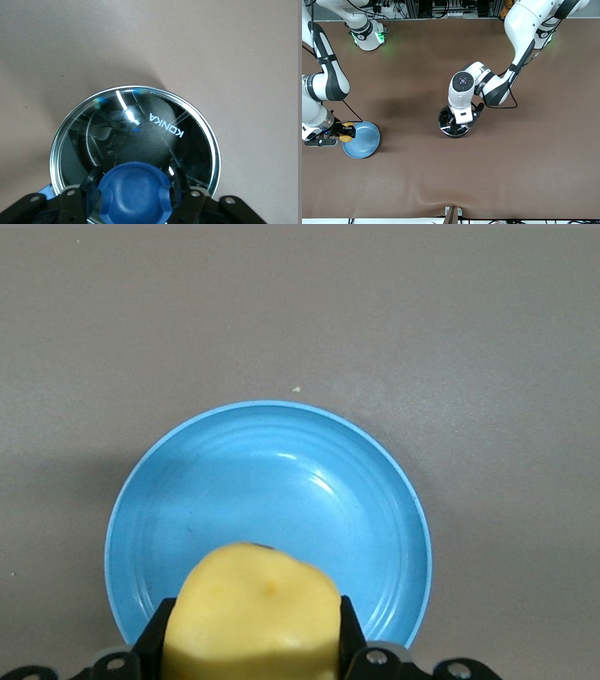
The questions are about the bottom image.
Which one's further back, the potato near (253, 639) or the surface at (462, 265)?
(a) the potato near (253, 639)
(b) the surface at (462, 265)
(b) the surface at (462, 265)

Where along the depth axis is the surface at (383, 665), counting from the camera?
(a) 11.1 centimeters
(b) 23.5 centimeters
(a) 11.1 centimeters

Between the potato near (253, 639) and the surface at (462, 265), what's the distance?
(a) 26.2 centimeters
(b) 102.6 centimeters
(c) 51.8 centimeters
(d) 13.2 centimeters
(a) 26.2 centimeters

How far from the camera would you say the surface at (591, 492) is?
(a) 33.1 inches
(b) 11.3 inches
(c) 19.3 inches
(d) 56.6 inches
(b) 11.3 inches

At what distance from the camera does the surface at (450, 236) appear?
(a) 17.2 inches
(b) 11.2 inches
(b) 11.2 inches

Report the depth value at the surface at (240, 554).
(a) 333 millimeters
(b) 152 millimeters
(b) 152 millimeters

